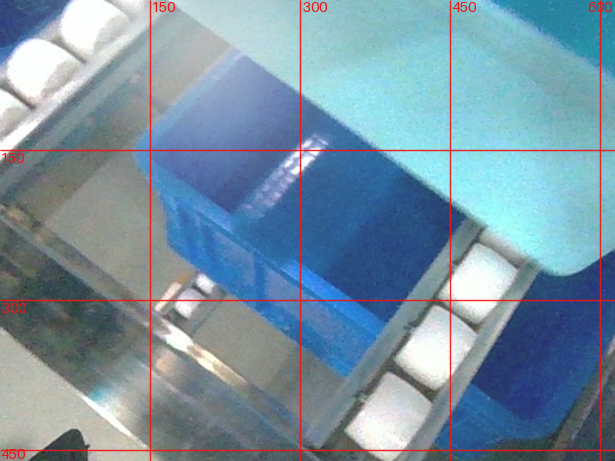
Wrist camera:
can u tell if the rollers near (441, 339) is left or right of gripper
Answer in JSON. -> {"estimate": "right"}
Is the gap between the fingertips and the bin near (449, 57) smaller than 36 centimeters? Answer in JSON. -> {"estimate": true}
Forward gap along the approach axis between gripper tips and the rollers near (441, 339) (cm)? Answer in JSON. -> {"estimate_cm": 14.0}
